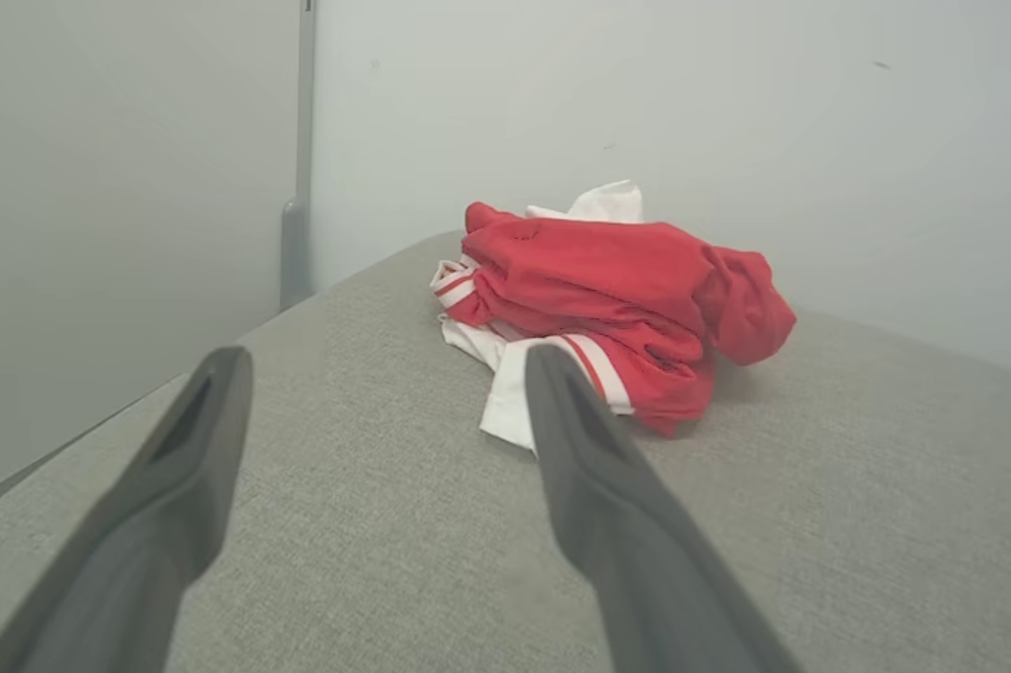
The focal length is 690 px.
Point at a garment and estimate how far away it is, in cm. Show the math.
Position in the image: (614, 287)
Endpoints: (444, 338), (772, 288)
Size in pixels = √((772 − 444)² + (338 − 288)²) = 332 px
Physical size ≈ 17.6 cm
Depth = focal length × physical size ÷ size in pixels = 690 × 17.6 ÷ 332 = 36.6 cm
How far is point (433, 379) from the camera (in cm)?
37.6
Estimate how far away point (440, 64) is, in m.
0.79
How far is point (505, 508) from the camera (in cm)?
29.6
